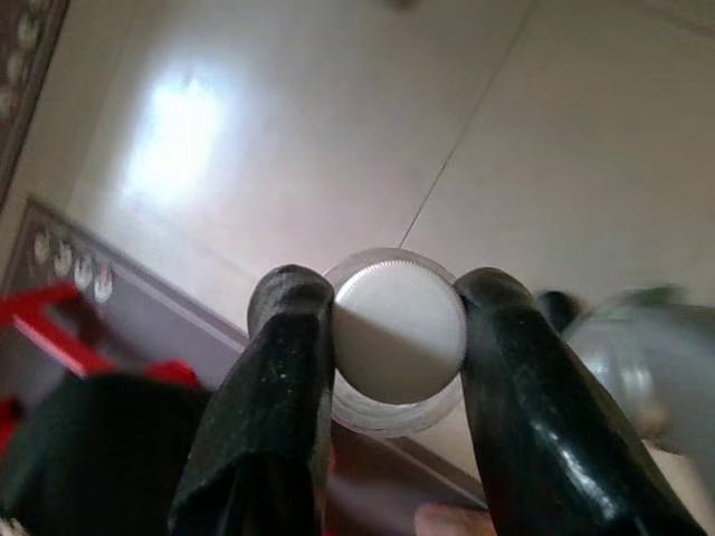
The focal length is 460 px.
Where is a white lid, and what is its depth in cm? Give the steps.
Pixel: (398, 317)
Edges: (399, 260), (399, 403)
Size in the image = 403 - 260 = 143 px
True size ≈ 2.7 cm
Depth = focal length × true size / size in the image = 460 × 2.7 / 143 = 8.7 cm
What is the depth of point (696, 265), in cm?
59.9
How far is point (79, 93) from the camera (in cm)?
84.5
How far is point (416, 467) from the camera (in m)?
0.713
